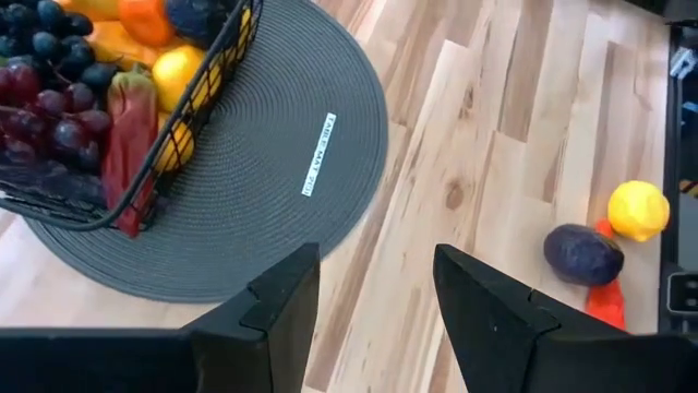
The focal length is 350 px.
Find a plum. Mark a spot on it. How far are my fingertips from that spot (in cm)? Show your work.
Where the fingertips would meet: at (384, 262), depth ≈ 11.0 cm
Plum: at (585, 257), depth ≈ 32.4 cm
Ahead = object depth - fingertip depth = 32.4 - 11.0 = 21.4 cm
Right of the fingertips ≈ 20.6 cm
Down from the fingertips ≈ 3.3 cm
Straight-line distance = sqrt(ahead^2 + right^2 + down^2) = sqrt(21.4^2 + 20.6^2 + 3.3^2) = 29.9 cm
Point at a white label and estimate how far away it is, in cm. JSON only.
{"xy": [313, 170], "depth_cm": 35.8}
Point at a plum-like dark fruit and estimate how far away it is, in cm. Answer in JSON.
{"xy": [79, 92], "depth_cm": 25.6}
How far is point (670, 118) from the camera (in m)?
0.457
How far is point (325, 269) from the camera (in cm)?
33.2
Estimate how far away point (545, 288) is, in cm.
36.1
